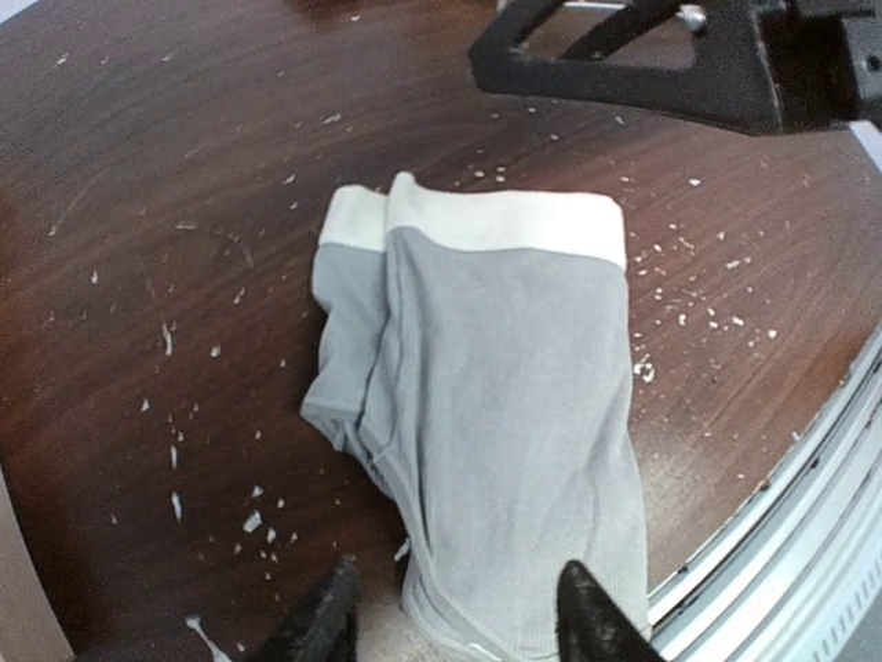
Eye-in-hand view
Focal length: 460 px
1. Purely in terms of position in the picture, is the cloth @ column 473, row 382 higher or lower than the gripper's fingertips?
higher
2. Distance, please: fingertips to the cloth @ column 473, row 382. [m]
0.117
